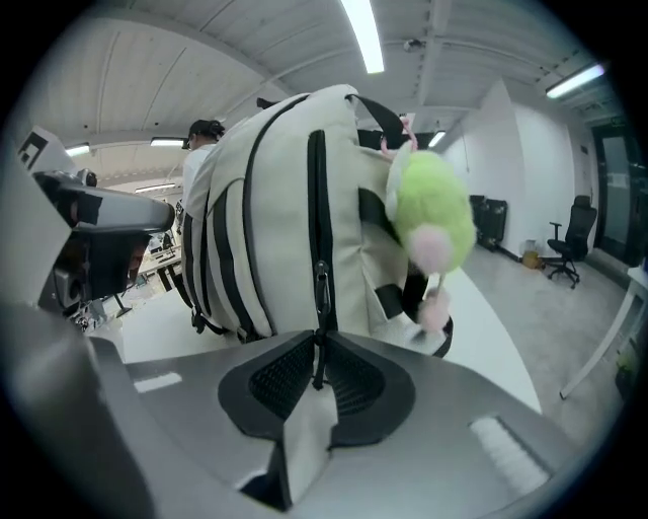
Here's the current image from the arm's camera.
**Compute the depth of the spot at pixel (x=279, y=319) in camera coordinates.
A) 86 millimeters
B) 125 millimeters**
B)

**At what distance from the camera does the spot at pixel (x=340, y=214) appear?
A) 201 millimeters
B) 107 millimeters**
B)

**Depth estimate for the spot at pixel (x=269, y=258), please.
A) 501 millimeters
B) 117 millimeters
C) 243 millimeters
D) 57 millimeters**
B)

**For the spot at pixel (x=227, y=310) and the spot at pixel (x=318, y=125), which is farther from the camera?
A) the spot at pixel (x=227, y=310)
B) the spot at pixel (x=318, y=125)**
A)

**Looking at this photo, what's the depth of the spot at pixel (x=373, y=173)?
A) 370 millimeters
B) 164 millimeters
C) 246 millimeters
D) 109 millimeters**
D)

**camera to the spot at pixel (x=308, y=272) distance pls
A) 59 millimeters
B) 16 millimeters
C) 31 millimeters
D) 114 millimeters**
D)

